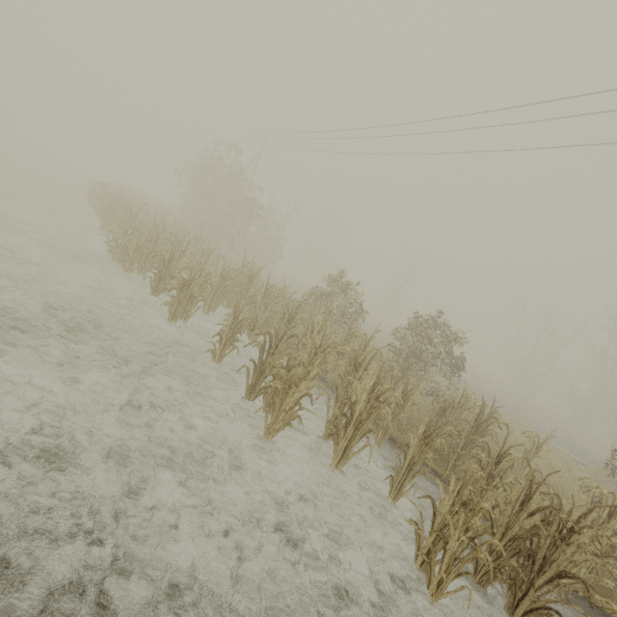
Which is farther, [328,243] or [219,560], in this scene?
[328,243]

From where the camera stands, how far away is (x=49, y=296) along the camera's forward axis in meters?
5.89

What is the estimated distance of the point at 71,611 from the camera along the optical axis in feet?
6.45

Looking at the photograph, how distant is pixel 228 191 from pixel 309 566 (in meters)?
23.4

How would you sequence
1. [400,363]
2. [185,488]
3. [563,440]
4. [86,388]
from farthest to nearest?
1. [563,440]
2. [400,363]
3. [86,388]
4. [185,488]

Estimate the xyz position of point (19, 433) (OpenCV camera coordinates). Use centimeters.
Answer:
(-276, 120, 295)

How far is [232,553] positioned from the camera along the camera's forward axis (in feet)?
9.19

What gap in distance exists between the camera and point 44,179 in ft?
73.6

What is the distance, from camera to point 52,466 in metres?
2.80

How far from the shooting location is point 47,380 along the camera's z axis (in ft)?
12.4

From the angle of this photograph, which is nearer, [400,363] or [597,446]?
[400,363]

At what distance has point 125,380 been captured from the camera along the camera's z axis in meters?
4.50

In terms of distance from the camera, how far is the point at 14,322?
459 centimetres

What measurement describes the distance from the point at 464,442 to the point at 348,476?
8.42ft

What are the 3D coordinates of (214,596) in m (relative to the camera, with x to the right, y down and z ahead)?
(-0.74, 2.25, 2.42)

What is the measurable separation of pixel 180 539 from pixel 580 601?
561 cm

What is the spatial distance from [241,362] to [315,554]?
4.47m

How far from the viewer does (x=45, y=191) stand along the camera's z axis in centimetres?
1778

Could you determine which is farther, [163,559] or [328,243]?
[328,243]

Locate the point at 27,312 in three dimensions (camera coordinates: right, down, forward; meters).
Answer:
(-4.55, 0.07, 5.00)

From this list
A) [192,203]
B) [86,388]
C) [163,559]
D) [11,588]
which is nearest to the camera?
[11,588]

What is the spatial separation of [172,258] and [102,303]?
2.02 m
